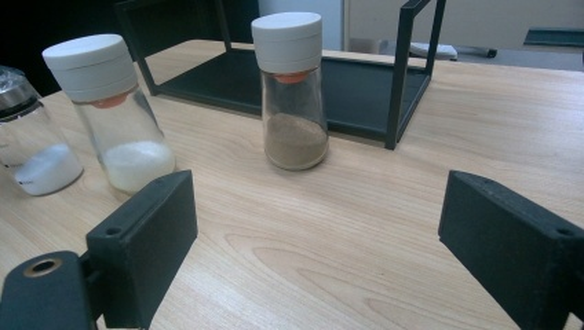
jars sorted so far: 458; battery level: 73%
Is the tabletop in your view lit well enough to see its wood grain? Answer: Yes, the grain is visible.
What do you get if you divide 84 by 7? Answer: Dividing 84 by 7 gives 12.
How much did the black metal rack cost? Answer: I can't tell the rack's price from a photo.
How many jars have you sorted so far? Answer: 458 jars
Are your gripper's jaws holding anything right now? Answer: No, they're empty.
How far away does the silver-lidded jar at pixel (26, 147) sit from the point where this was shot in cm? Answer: 29.1
